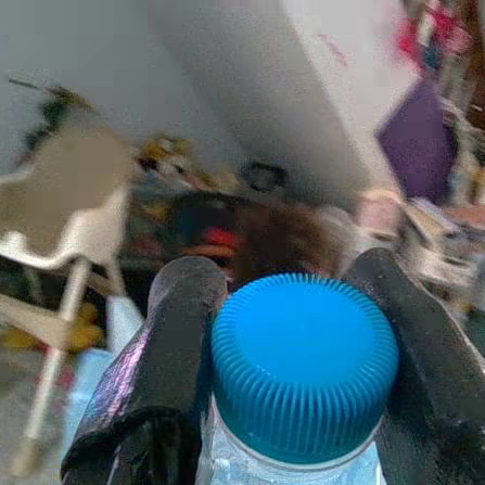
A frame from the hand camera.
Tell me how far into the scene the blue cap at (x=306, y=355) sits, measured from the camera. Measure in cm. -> About 6.5 centimeters
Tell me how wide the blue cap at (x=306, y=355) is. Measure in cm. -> About 2.7 centimeters
